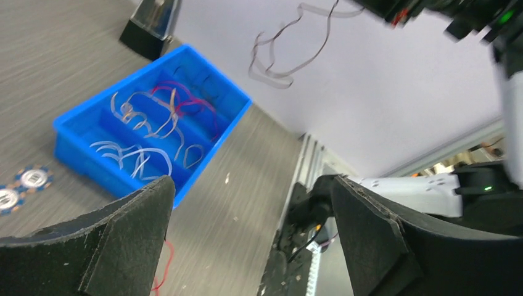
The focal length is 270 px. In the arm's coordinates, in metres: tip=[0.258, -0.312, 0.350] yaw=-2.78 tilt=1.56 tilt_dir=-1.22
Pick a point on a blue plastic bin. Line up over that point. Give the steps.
Blue plastic bin: pixel (89, 124)
Going straight down, the gripper lands at: (125, 290)
Gap right in the image ≈ -0.131 m
Gap up in the image ≈ 0.226 m
Image right, in the arm's axes = (cos(yaw), sin(yaw)) = (cos(-2.78), sin(-2.78)) = (-0.935, -0.354)
Image up, in the arm's axes = (-sin(yaw), cos(yaw)) = (0.354, -0.935)
Move = gap right × image right + gap up × image up = -0.131 × (-0.935, -0.354) + 0.226 × (0.354, -0.935) = (0.202, -0.165) m
New position = tip + move = (0.258, -0.312) + (0.202, -0.165) = (0.460, -0.477) m
Length of the move = √(0.202² + (-0.165)²) = 0.261 m
Lined up before moving (within 0.02 m)? 0.261 ≥ 0.02, so no
